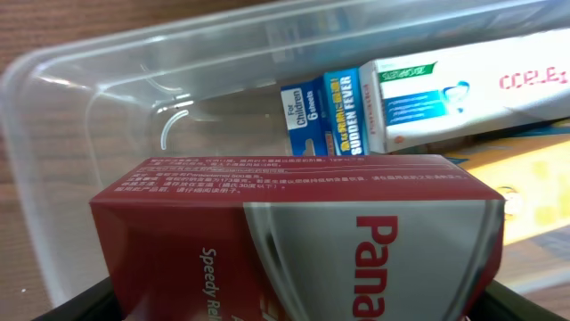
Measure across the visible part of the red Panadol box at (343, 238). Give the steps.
True size ≈ 8.3 cm
Endpoints: (100, 238), (501, 238)
Size in pixels = 501 - 100 = 401 px
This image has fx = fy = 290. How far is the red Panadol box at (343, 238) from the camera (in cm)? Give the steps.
Depth = focal length × true size / size in pixels = 290 × 8.3 / 401 = 6.0 cm
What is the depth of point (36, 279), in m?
0.197
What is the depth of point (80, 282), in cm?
19.9
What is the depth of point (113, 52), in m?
0.191
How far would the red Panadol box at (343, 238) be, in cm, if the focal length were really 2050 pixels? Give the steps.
Depth = focal length × true size / size in pixels = 2050 × 8.3 / 401 = 42.4 cm
